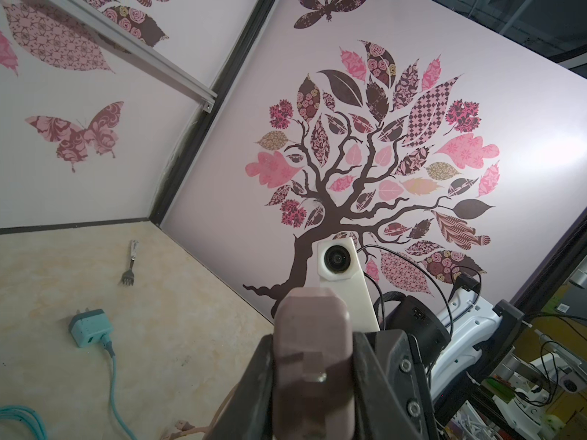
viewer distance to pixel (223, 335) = 0.594 m.
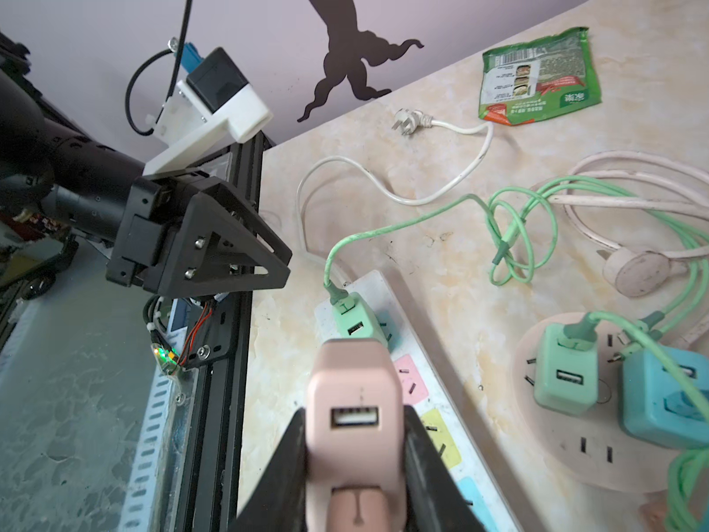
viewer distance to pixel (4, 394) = 0.462 m.
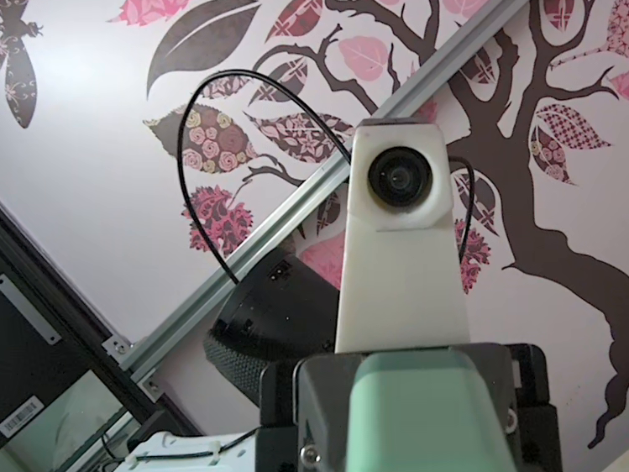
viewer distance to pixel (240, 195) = 0.706 m.
